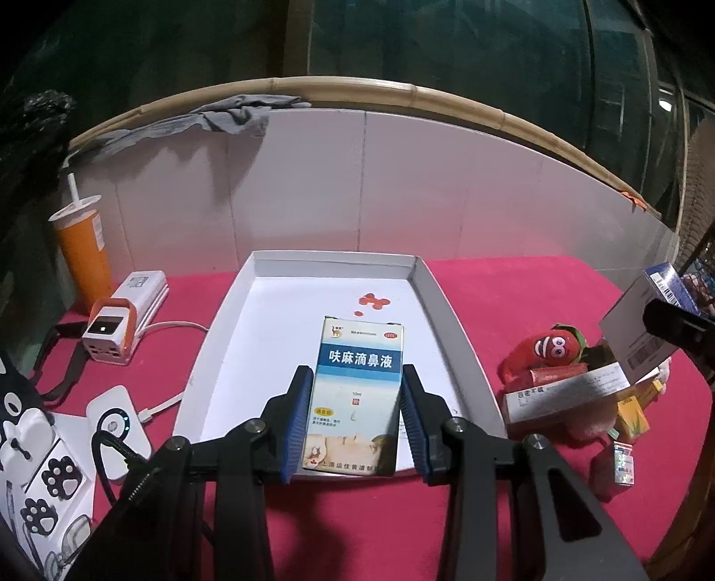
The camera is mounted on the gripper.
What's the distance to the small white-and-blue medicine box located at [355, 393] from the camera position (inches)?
4 in
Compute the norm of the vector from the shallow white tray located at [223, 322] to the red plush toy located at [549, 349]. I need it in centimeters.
36 cm
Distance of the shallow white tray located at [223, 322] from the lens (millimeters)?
270 mm
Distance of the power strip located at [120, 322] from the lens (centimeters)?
23 cm
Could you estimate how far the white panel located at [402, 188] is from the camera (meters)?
0.41 m
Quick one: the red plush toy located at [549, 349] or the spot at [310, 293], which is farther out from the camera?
The spot at [310, 293]
